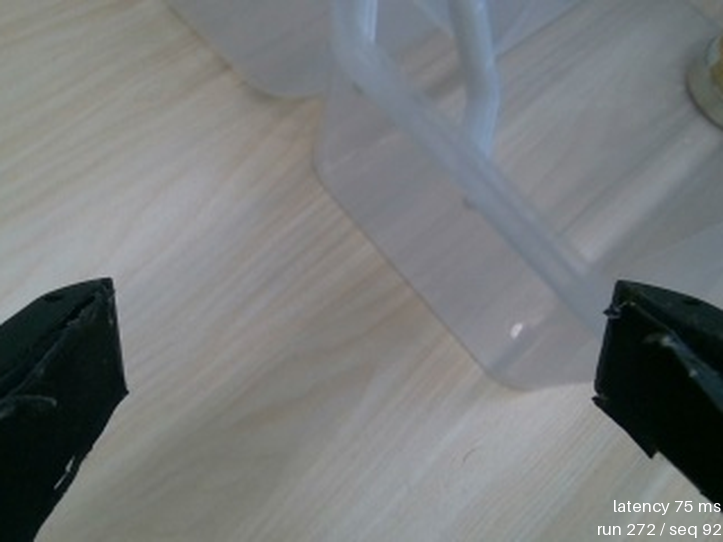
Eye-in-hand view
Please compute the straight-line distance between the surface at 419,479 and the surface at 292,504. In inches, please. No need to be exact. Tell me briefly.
~2 inches
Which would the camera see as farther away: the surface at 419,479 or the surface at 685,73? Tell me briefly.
The surface at 685,73 is the farther one.
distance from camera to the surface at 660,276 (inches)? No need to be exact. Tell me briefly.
About 11 inches from the camera.
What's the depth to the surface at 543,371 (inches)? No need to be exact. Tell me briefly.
About 10 inches.
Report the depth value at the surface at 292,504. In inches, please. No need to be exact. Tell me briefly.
It's roughly 8 inches from the lens.
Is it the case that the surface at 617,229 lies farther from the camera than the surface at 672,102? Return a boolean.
False
